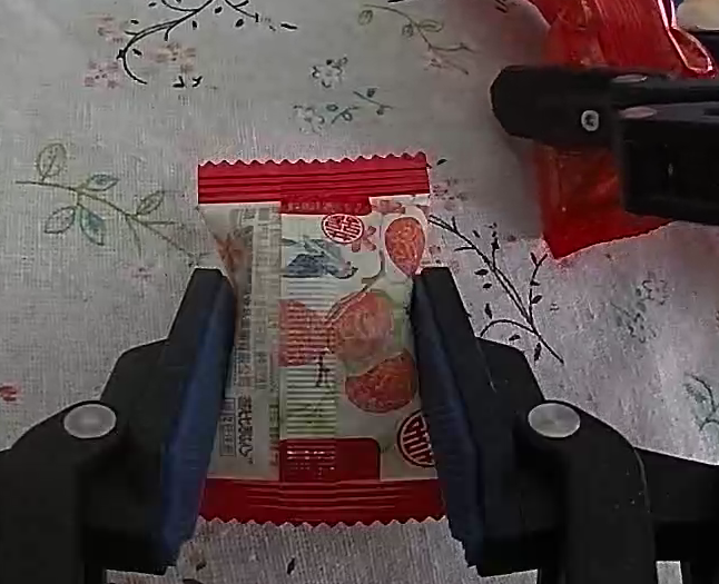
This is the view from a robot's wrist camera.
The estimated depth of pixel 520,412 from the camera is 0.091 m.
Looking at pixel 12,389 and pixel 250,152, what sits nearer the lens is pixel 12,389.
The distance between the lens and pixel 658,125 is 0.114 m.
Pixel 506,407 lies at roughly 0.092 m from the camera.
Pixel 43,206 lies at roughly 0.143 m from the camera.
